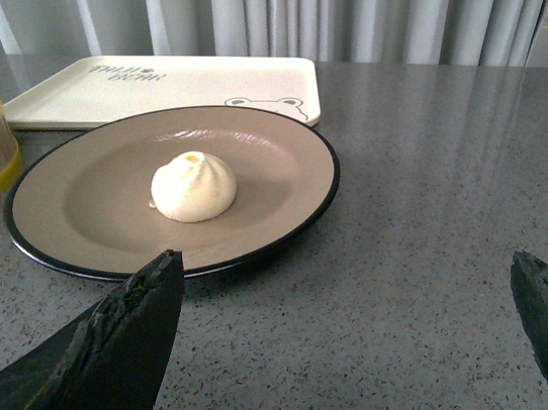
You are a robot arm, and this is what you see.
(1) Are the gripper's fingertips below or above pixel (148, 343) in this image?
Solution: above
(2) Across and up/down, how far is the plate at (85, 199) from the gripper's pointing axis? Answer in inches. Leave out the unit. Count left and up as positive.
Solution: (+6.6, -3.6)
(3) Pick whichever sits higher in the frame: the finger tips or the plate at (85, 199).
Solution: the plate at (85, 199)
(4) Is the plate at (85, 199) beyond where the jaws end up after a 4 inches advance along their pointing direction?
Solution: yes
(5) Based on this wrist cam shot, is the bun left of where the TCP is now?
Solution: yes
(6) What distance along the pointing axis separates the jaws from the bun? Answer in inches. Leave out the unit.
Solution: 5.9
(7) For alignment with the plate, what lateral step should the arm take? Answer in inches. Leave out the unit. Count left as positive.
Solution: +6.6
